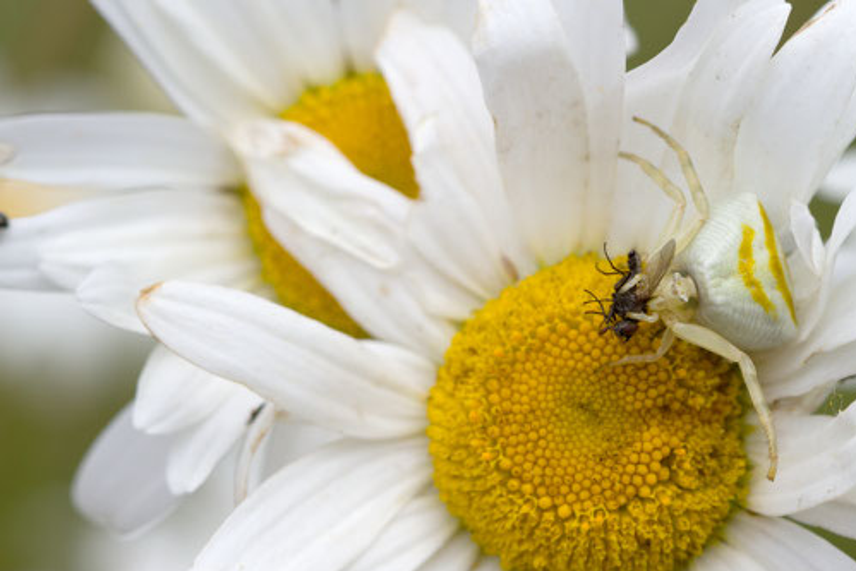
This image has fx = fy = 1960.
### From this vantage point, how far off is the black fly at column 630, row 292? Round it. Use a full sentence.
The black fly at column 630, row 292 lies at roughly 4 inches from the camera.

